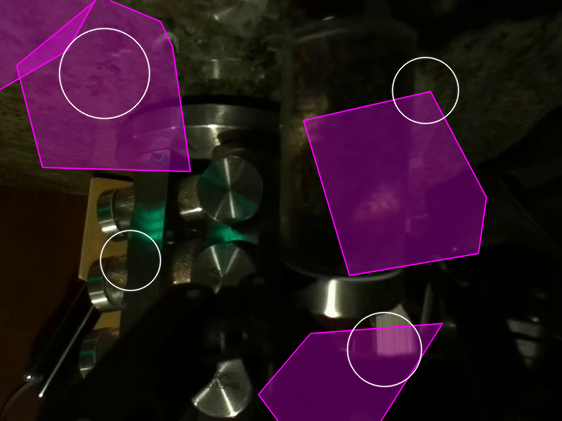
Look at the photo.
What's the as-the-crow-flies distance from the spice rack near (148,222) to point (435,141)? 24.5 cm
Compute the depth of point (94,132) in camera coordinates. 35.8 cm
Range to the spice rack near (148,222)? 31.9 cm
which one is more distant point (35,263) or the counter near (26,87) point (35,263)
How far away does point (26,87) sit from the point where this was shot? 28.9 cm
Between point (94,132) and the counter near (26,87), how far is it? 7.4 cm
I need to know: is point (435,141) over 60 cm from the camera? no
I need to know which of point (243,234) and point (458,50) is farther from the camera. point (243,234)
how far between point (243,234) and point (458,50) 16.9 cm
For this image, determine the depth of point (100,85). 28.5 cm
